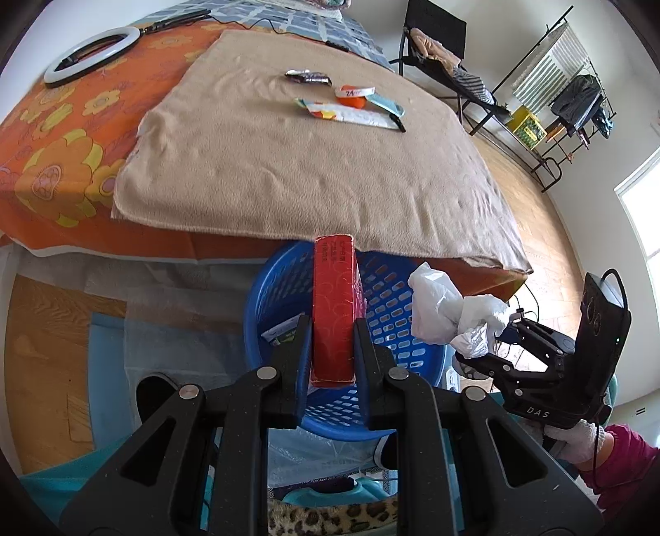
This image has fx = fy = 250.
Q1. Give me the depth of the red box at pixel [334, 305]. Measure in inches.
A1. Its depth is about 4.8 in.

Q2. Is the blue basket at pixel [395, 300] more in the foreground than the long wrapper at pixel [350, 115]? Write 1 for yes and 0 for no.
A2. 0

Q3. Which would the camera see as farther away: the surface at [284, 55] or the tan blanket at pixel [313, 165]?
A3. My answer is the surface at [284, 55].

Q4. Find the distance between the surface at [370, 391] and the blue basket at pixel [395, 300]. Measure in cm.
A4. Approximately 31.0 cm.

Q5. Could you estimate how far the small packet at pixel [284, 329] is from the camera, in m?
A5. Approximately 0.379 m.

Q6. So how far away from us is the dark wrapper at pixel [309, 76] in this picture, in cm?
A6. It's about 32.5 cm away.

